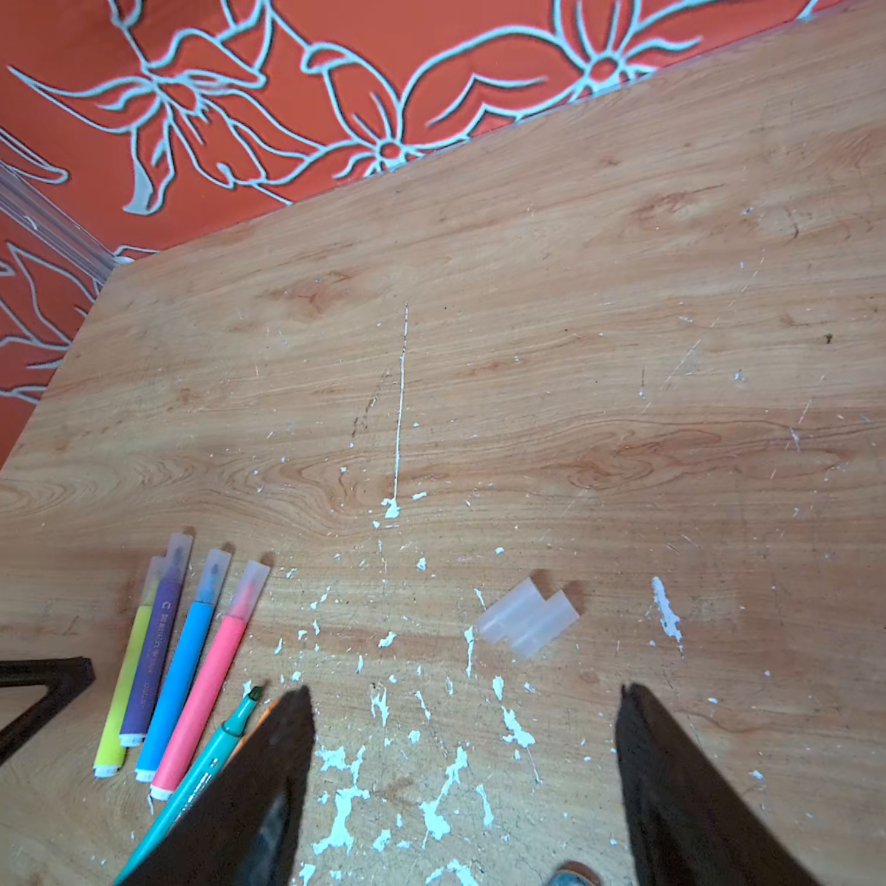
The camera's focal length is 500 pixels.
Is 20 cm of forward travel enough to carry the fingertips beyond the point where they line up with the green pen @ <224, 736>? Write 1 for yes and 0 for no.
1

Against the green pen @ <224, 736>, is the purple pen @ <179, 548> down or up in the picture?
Up

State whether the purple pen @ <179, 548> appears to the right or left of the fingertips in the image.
Left

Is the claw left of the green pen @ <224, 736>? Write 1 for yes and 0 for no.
0

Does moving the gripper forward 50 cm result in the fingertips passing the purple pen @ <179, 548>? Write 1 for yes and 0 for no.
1

